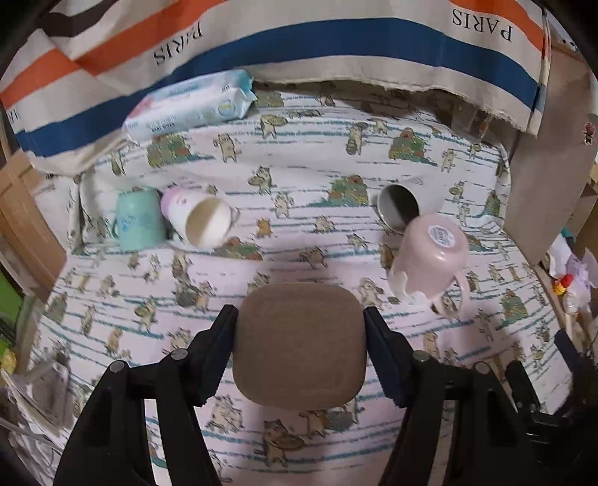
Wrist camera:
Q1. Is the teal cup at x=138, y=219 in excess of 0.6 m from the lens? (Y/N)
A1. N

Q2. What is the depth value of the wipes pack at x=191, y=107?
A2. I'd estimate 24.9 cm.

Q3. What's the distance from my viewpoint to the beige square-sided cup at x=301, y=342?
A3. Maybe 8.7 cm.

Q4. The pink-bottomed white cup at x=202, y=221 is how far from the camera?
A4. Depth: 33.5 cm.

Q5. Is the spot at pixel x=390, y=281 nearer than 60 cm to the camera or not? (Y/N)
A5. Y

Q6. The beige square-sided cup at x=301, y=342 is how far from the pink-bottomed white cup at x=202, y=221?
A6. Straight line: 30.2 cm.

